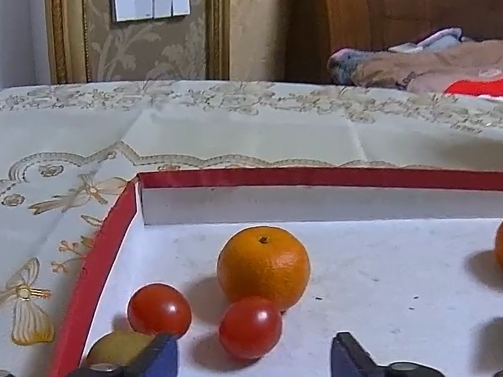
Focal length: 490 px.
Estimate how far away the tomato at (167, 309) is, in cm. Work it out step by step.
Actual span ≈ 2.7 cm
Opposite edges: (128, 305), (191, 312)
Apparent span = √((191 - 128)² + (312 - 305)²) = 63 px
Depth = focal length × actual span / apparent span = 490 × 2.7 / 63 = 21.0 cm
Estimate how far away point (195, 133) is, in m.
0.440
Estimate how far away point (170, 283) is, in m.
0.247
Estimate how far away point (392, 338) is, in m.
0.217
